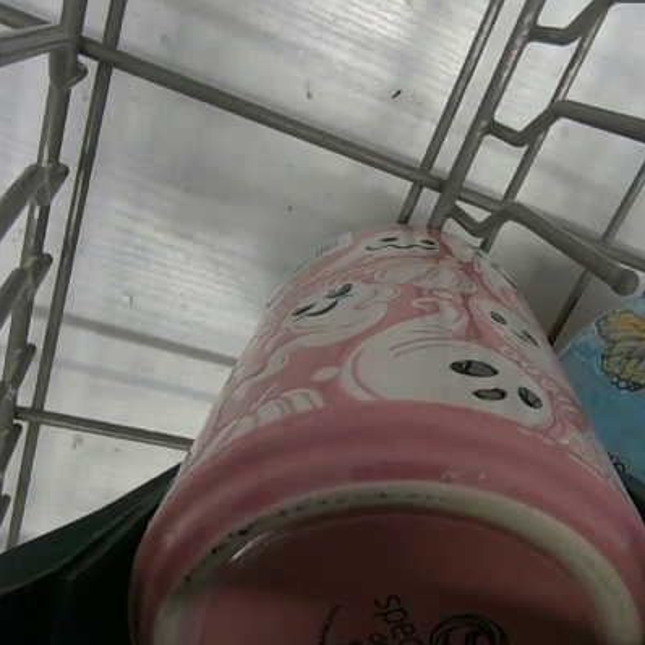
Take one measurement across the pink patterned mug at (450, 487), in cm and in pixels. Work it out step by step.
Physical size ≈ 6.2 cm
Edge pixels: (172, 487), (621, 487)
Size in the image = 621 − 172 = 449 px
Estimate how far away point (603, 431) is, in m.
0.19
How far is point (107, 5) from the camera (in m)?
0.18
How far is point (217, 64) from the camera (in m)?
0.19
